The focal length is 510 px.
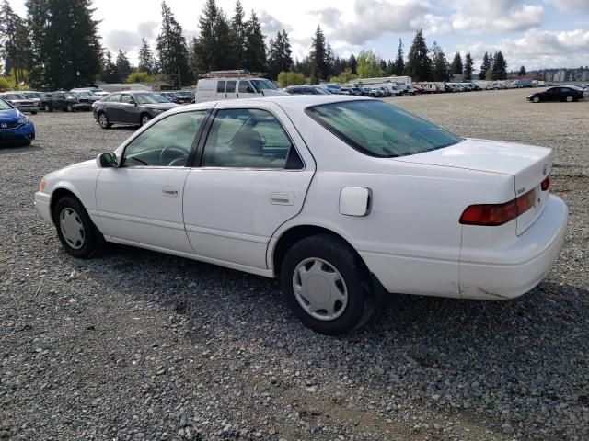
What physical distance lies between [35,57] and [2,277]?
73.3 metres

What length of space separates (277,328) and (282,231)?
0.73m

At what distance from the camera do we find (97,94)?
4119 centimetres

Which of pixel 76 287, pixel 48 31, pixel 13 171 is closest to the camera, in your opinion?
pixel 76 287

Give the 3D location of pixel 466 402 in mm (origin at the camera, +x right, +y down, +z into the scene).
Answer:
(944, 1005, 2785)

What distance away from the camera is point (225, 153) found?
3.93 metres

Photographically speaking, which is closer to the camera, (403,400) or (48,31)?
(403,400)

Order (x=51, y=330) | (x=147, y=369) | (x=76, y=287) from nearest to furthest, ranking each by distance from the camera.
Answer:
(x=147, y=369)
(x=51, y=330)
(x=76, y=287)

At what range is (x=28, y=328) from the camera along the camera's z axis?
12.6ft

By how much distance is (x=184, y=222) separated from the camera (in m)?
4.05

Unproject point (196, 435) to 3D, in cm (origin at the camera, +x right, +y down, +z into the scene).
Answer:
(-51, 112, 263)

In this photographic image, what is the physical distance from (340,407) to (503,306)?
169 centimetres

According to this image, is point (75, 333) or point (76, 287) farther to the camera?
point (76, 287)

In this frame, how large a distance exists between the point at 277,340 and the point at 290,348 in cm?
15

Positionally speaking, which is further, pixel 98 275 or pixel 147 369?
pixel 98 275

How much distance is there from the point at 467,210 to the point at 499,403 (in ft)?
3.50

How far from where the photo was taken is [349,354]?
130 inches

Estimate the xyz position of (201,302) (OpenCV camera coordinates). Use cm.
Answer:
(-77, 68, 415)

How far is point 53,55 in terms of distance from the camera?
65.4 m

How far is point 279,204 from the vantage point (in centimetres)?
345

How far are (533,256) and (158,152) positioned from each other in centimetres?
308

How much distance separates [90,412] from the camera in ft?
9.31

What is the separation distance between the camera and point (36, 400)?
9.77 ft
